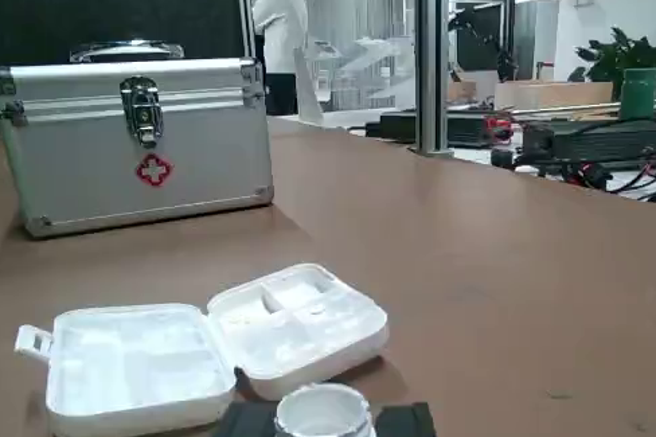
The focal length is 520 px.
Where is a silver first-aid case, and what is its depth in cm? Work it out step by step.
Location: (125, 143)
Endpoints: (7, 154), (266, 123)
Apparent size = √((266 - 7)² + (154 - 123)²) = 261 px
True size ≈ 24.2 cm
Distance from the camera = focal length · true size / apparent size = 520 · 24.2 / 261 = 48.2 cm
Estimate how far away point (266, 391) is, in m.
0.233
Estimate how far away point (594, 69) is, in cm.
352.3
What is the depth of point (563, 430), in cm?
21.4
